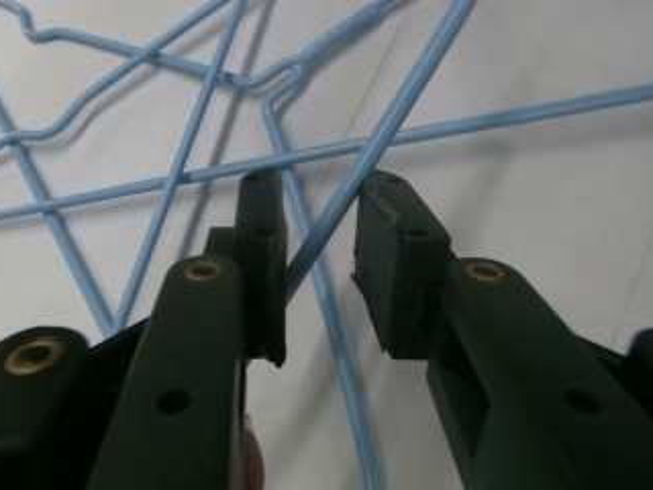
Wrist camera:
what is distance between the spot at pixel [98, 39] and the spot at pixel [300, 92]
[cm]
11.1
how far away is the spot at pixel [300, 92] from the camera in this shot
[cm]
16.3
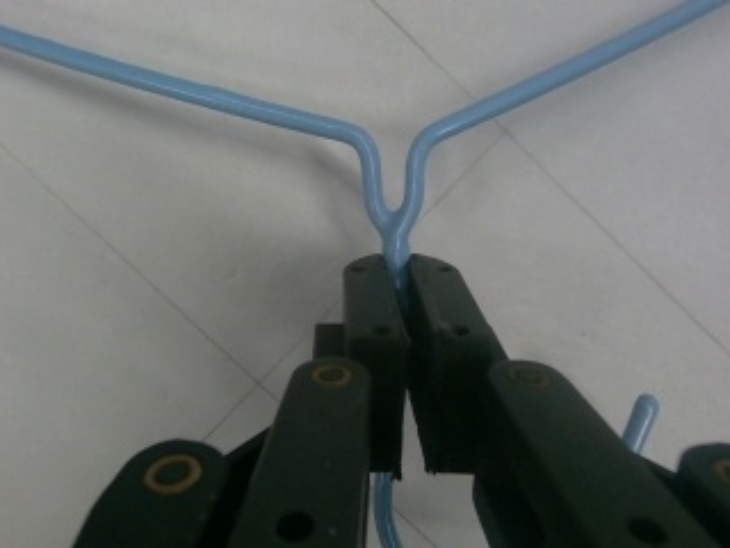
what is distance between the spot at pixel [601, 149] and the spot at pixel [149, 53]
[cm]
11.7
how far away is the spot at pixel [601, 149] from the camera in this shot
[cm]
12.7
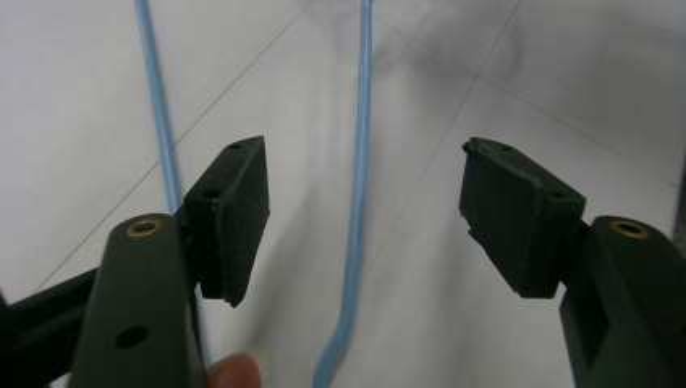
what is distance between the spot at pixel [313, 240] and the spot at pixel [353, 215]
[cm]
1.8
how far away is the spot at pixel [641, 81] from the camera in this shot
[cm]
18.5
